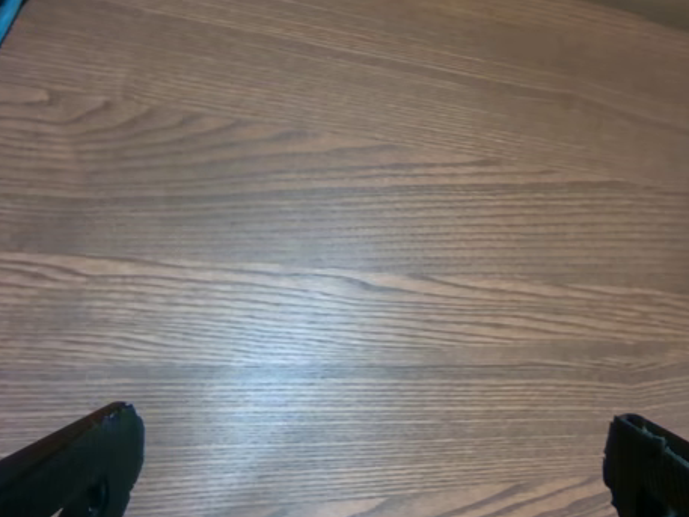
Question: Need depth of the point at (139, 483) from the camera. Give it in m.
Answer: 0.302

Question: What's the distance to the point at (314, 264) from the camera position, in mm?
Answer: 378

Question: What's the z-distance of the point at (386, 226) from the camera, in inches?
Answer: 16.0

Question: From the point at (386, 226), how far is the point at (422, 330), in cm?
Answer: 9.0

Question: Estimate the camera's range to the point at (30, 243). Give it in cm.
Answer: 32.8

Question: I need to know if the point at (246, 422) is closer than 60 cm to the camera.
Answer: yes

